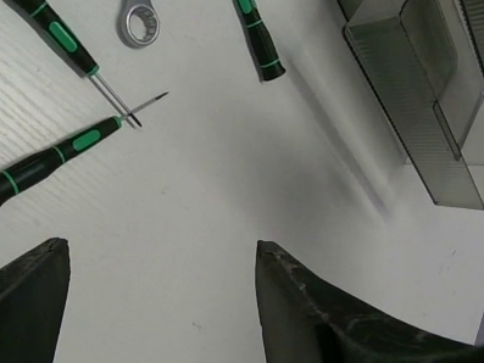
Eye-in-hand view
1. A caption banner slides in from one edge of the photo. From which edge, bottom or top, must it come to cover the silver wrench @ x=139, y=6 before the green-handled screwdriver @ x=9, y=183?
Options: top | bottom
top
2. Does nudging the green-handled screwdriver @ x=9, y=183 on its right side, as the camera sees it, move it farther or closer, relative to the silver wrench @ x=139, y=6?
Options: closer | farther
farther
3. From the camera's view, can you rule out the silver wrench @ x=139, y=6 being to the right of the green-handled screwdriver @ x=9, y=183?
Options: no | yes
no
